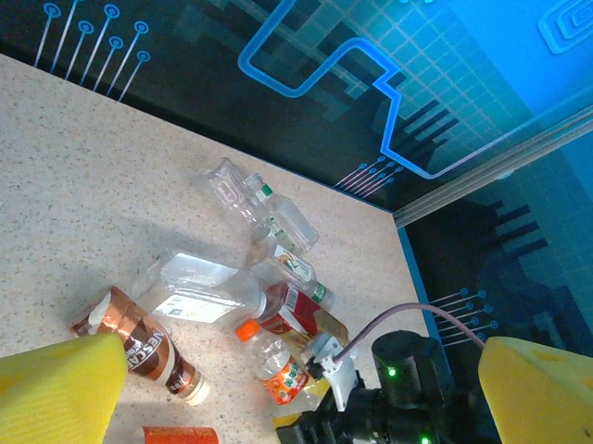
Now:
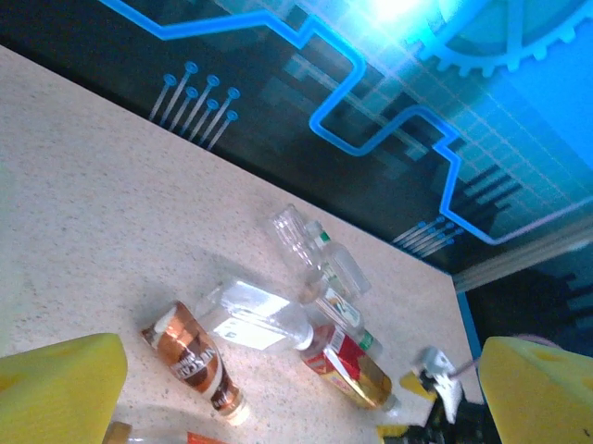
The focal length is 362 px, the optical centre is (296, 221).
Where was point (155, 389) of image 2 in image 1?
hidden
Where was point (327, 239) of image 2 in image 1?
[269, 191]
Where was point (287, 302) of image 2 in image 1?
[236, 271]
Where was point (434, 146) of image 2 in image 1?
[374, 83]
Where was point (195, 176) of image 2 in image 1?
[107, 134]
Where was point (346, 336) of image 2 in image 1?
[300, 292]
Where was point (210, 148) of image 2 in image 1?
[121, 98]
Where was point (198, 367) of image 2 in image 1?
[147, 354]
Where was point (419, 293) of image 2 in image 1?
[364, 235]
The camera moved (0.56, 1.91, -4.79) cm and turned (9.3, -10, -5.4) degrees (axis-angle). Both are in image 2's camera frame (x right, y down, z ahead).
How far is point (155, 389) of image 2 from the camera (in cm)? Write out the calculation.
In image 1: hidden, so can't triangulate
Depth: about 41.4 cm
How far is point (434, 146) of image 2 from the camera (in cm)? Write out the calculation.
In image 1: (374, 83)
Lens distortion: small
Corrected for the turn = (374, 83) rotated by (-9.3, 10, 5.4) degrees = (448, 152)
Shift in x = 448 - 434 = 14 px
Pixels from centre = 448 - 296 = 152 px
Depth = (focal length * move right - pixels from centre * move ahead) / shift = (362 * 0.56 - 152 * (-4.79)) / 14 = (202.72 - (-728.08)) / 14 = 930.8 / 14 = 66.5 cm
